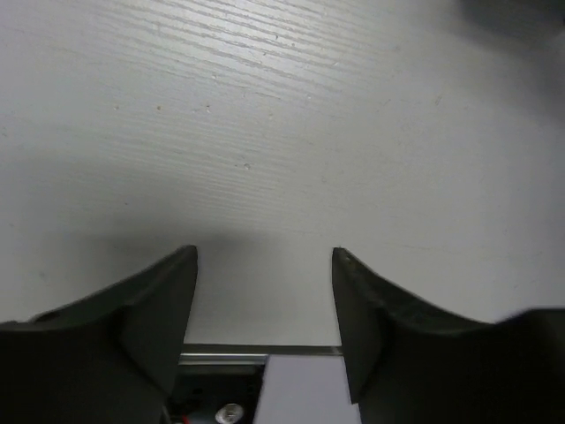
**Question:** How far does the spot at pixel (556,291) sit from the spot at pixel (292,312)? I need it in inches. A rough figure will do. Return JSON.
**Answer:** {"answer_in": 11}

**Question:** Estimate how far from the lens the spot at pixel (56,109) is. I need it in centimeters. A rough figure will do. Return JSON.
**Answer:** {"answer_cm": 19}

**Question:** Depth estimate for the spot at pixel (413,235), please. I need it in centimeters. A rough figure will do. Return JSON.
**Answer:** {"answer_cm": 27}

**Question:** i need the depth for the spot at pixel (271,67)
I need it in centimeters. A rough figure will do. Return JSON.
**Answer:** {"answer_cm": 21}

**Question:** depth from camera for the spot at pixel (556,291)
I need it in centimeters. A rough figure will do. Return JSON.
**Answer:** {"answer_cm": 34}

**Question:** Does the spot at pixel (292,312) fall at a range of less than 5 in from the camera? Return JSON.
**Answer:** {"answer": false}

